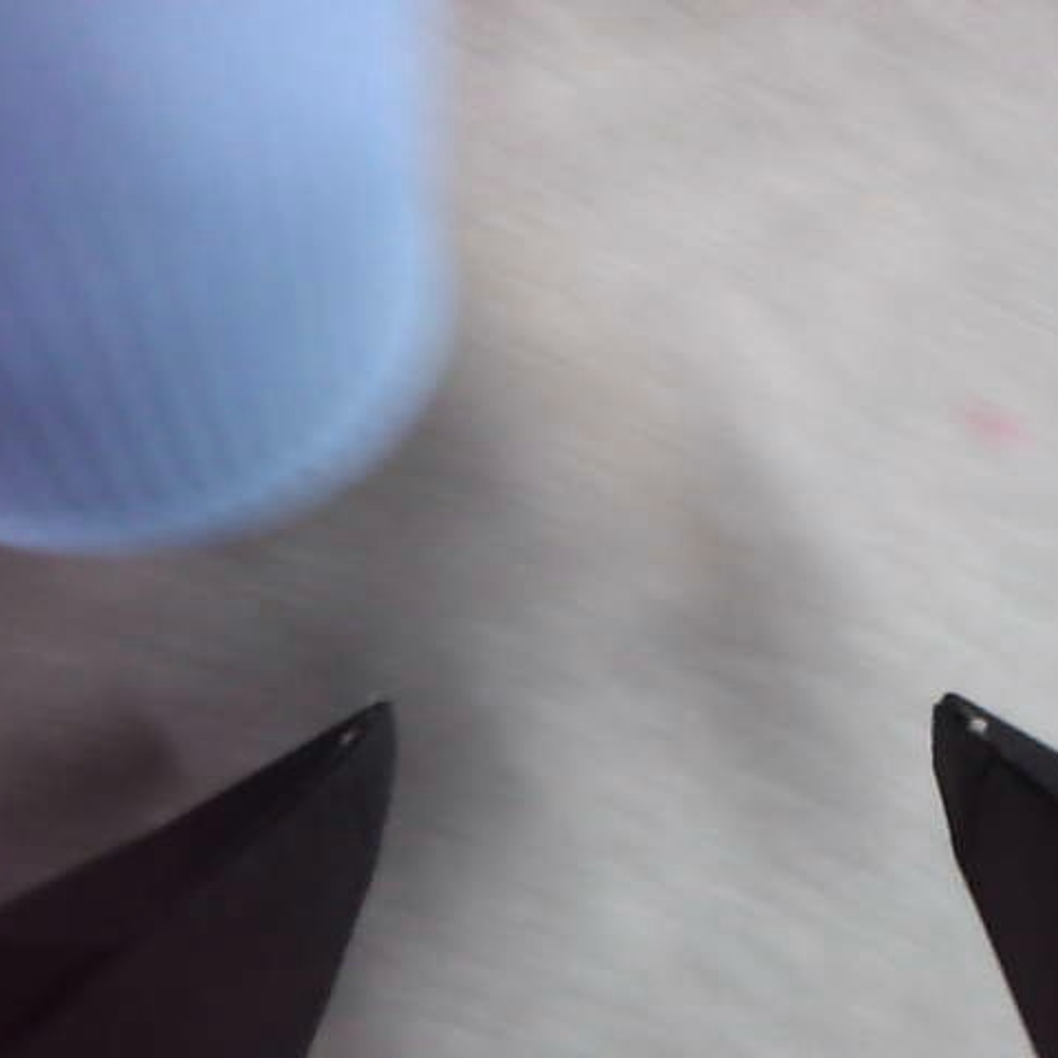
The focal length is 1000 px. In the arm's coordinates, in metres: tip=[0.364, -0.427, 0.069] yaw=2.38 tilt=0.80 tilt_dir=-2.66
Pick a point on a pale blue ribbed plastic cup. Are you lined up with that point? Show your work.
Pale blue ribbed plastic cup: pixel (199, 320)
Where the gripper would land if lowered straight down: (584, 780)
Offset right in the image ≈ -0.063 m
Offset up in the image ≈ 0.046 m
Image right, in the arm's axes = (cos(yaw), sin(yaw)) = (cos(2.38), sin(2.38)) = (-0.724, 0.690)
Image up, in the arm's axes = (-sin(yaw), cos(yaw)) = (-0.690, -0.724)
Move = offset right × image right + offset up × image up = -0.063 × (-0.724, 0.690) + 0.046 × (-0.690, -0.724) = (0.014, -0.077) m
New position = tip + move = (0.364, -0.427) + (0.014, -0.077) = (0.378, -0.504) m
Distance to move = √(0.014² + (-0.077)²) = 0.078 m
Lined up (within 0.02 m)? 0.078 ≥ 0.02, so no
